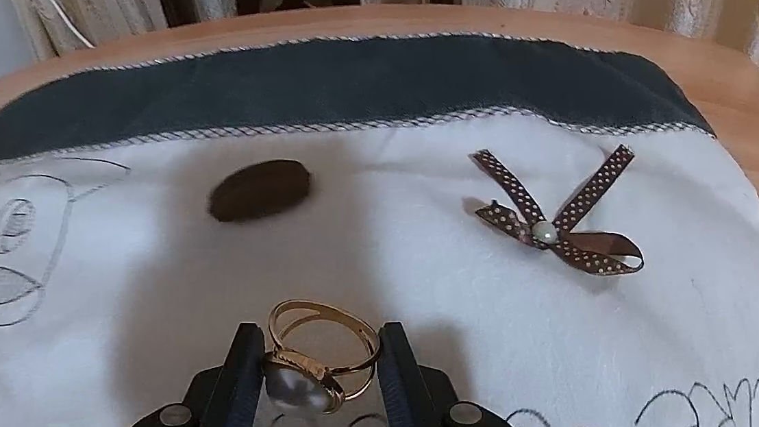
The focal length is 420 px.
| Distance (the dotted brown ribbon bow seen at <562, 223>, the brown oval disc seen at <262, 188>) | 12.8 cm |
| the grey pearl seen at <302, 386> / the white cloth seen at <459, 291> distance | 7.1 cm |
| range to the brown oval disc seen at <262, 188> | 17.5 cm |
